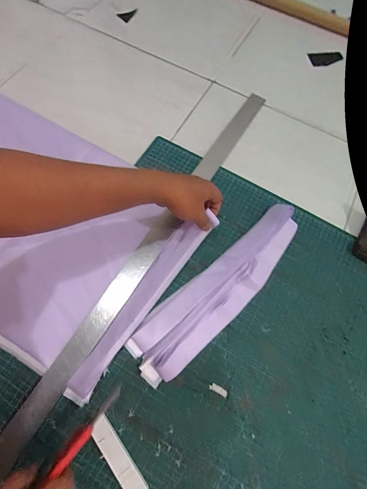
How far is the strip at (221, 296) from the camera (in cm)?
42.9
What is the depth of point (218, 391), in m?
0.386
